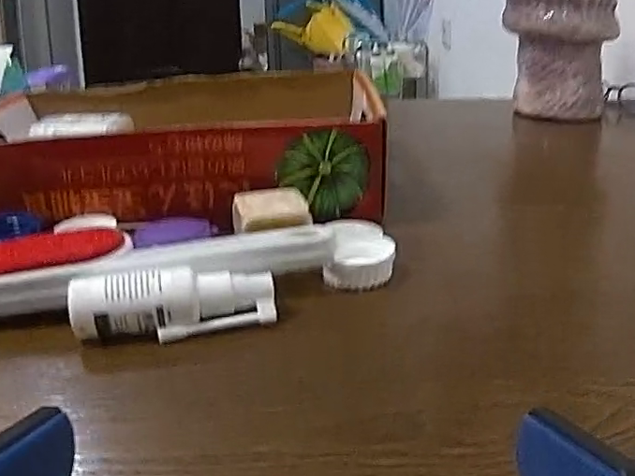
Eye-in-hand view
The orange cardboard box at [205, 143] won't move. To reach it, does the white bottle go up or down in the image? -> up
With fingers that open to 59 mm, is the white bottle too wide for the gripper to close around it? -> no
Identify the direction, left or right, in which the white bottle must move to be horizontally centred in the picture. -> right
